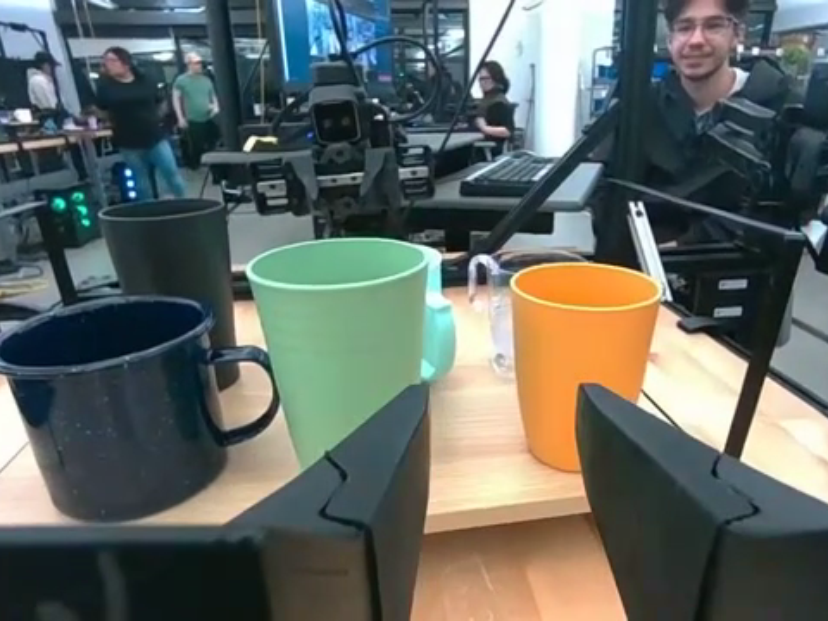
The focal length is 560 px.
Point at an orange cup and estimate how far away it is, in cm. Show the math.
Pixel: (582, 313)
Opposite edges: (516, 369), (647, 363)
Apparent span = √((647 − 516)² + (369 − 363)²) = 131 px
Real span ≈ 6.5 cm
Distance from the camera = focal length × real span / apparent span = 560 × 6.5 / 131 = 27.8 cm
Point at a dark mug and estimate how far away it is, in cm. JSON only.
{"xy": [107, 437], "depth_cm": 25.1}
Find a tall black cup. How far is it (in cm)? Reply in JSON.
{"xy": [164, 233], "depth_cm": 33.8}
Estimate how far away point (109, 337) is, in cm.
31.8
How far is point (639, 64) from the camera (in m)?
0.69
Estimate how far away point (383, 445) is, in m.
0.08
